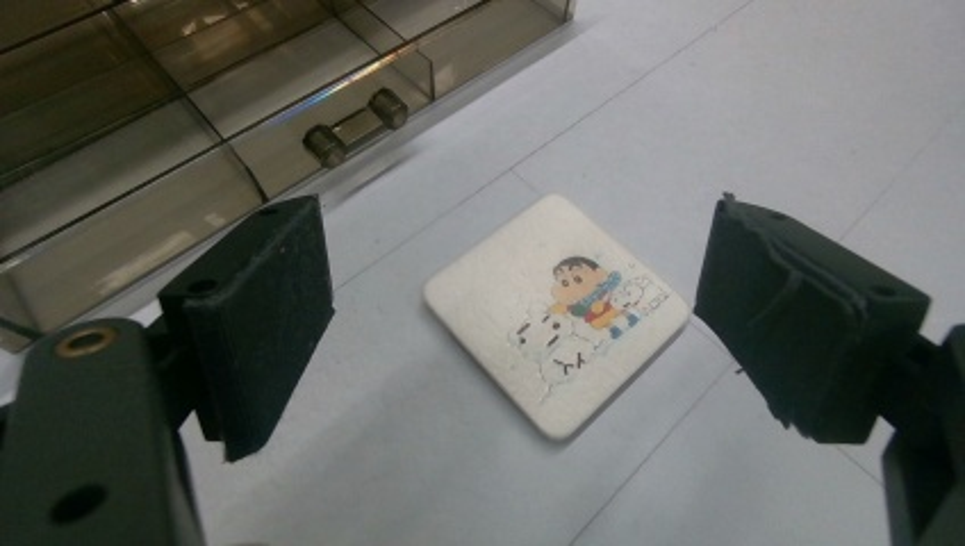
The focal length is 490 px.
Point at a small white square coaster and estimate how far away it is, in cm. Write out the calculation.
Position in the image: (551, 303)
Edge pixels: (490, 237), (626, 380)
Span in the image = √((626 − 490)² + (380 − 237)²) = 197 px
Physical span ≈ 5.7 cm
Distance from the camera = focal length × physical span / span in the image = 490 × 5.7 / 197 = 14.2 cm
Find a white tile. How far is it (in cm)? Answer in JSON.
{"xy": [738, 483], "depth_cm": 12.2}
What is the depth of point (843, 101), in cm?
19.1
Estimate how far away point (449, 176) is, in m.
0.170
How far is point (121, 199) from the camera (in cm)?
12.9
